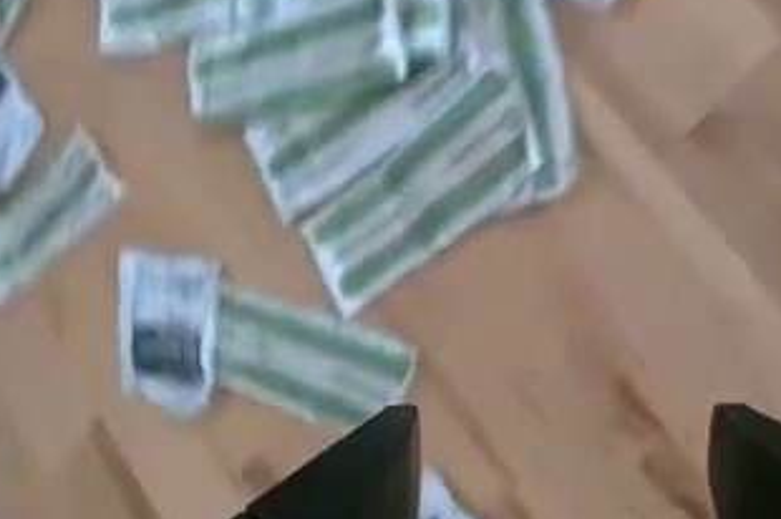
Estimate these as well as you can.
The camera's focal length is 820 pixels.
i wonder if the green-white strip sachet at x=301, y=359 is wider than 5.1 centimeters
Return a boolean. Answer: False
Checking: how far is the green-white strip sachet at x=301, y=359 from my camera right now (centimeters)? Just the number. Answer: 26.5
